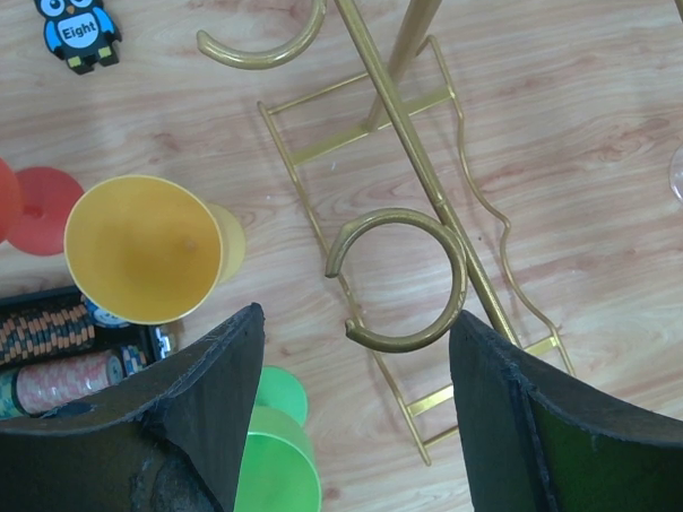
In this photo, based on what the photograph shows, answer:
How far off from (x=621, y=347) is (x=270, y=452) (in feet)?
1.167

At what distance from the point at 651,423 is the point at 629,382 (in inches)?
19.15

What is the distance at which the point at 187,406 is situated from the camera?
82 millimetres

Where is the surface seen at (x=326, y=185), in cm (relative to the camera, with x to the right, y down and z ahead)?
(-1.3, -6.3, 44.3)

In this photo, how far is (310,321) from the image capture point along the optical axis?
447 millimetres

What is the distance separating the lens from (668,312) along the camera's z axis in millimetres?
477

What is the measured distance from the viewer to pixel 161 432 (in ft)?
0.234

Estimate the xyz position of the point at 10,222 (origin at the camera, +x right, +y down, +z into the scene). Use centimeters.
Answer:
(-21.2, -2.2, 31.9)

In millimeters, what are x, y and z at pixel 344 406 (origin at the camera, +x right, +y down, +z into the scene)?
(3, 139, 452)

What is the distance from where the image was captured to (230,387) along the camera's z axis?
10.9cm

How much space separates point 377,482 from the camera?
45.8 cm

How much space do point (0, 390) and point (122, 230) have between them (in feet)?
0.595

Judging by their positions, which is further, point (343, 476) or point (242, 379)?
point (343, 476)

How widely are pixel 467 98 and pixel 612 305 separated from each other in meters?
0.248

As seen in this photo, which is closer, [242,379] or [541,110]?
[242,379]

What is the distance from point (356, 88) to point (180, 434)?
0.407 meters

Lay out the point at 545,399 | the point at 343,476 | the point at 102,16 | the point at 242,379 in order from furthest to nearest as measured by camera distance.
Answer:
the point at 343,476 > the point at 102,16 > the point at 242,379 > the point at 545,399

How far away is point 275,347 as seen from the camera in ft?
1.460

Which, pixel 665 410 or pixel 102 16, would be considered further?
pixel 665 410

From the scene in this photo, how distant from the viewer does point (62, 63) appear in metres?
0.420

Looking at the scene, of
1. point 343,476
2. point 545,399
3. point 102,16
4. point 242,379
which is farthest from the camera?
point 343,476

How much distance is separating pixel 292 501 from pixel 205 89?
1.102 feet

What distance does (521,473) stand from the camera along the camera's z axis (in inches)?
3.27
